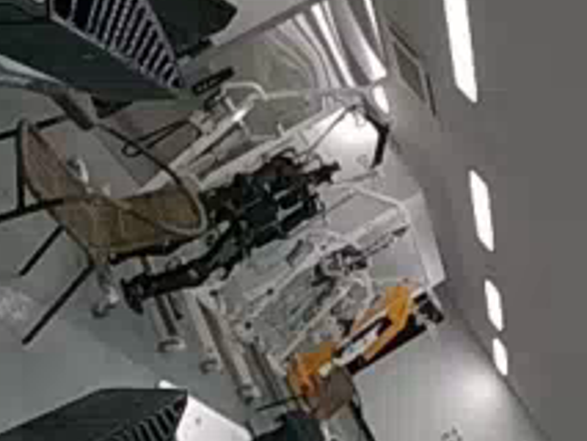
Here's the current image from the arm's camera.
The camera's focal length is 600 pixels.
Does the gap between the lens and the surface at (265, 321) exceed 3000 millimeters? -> yes
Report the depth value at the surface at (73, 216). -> About 204.3 centimeters.
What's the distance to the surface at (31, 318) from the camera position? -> 247.3 centimeters.
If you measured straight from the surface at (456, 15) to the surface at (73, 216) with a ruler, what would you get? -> 309.5 centimeters or so.
